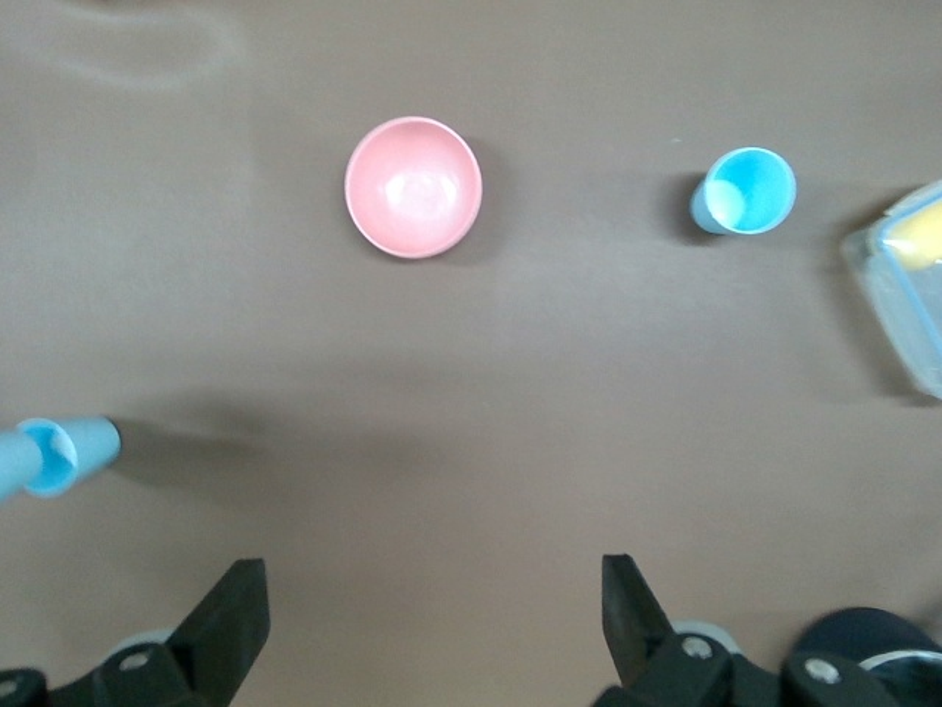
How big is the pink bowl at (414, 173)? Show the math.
True size ≈ 13.8 cm
Edge pixels: (363, 138), (462, 237)
Apparent size = √((462 − 363)² + (237 − 138)²) = 140 px
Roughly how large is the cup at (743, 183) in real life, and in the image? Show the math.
True size ≈ 8.3 cm
Edge pixels: (743, 148), (743, 233)
Apparent size = 233 − 148 = 85 px
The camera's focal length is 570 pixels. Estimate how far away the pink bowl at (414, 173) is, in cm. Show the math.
Depth = focal length × true size ÷ apparent size = 570 × 13.8 ÷ 140 = 56.2 cm
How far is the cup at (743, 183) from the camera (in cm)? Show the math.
Depth = focal length × true size ÷ apparent size = 570 × 8.3 ÷ 85 = 55.7 cm
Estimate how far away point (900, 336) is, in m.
0.550
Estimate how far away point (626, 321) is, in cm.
60.5
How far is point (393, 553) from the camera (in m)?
0.651
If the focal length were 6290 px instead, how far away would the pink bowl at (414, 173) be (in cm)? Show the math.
Depth = focal length × true size ÷ apparent size = 6290 × 13.8 ÷ 140 = 620.0 cm
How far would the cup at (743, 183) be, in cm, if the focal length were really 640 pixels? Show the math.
Depth = focal length × true size ÷ apparent size = 640 × 8.3 ÷ 85 = 62.5 cm
